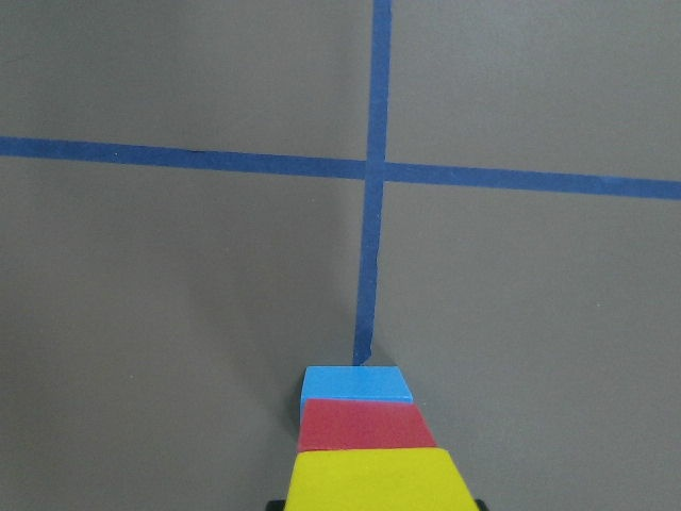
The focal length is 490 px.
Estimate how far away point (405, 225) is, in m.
0.26
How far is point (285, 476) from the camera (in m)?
0.27
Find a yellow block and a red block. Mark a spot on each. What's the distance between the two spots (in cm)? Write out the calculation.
Yellow block: pixel (367, 479), depth ≈ 14.8 cm
Red block: pixel (336, 425), depth ≈ 18.6 cm
Gap across the image ≈ 1.0 cm
Depth gap = 18.6 - 14.8 = 3.8 cm
Total distance = √(gap across the image² + depth gap²) = √(1.0² + 3.8²) = 3.9 cm
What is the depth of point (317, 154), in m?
0.26
